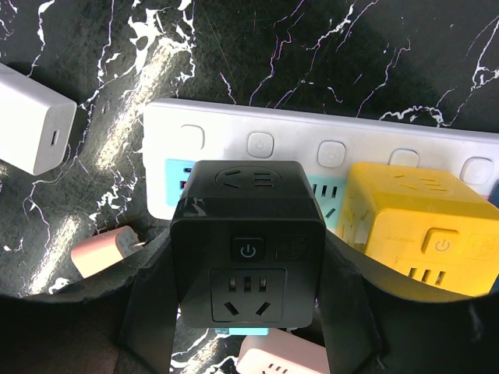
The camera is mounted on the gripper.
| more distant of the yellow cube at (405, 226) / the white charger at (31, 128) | white charger |
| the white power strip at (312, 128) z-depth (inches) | 6.9 |
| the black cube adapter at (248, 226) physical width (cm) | 5.7 |
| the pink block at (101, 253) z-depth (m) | 0.228 |
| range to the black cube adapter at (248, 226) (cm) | 11.0 |
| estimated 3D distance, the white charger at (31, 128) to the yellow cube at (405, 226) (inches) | 8.7 |
